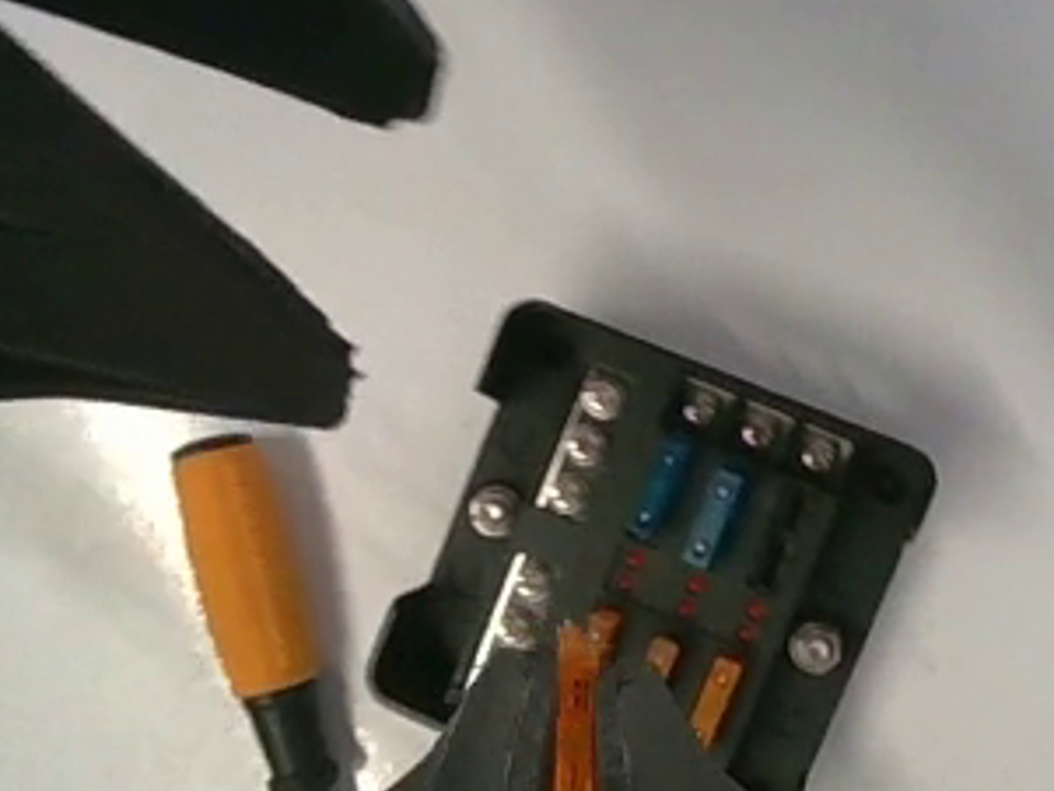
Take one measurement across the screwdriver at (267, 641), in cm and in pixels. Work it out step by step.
Physical size ≈ 2.1 cm
Endpoints: (219, 655), (313, 628)
Size in pixels = √((313 - 219)² + (655 - 628)²) = 98 px
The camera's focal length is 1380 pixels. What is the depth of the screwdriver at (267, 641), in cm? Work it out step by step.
Depth = focal length · physical size / size in pixels = 1380 · 2.1 / 98 = 29.6 cm
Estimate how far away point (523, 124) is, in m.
0.30
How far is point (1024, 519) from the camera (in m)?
0.28
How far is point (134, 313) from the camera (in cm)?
13.9
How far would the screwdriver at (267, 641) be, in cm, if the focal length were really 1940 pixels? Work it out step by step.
Depth = focal length · physical size / size in pixels = 1940 · 2.1 / 98 = 41.6 cm
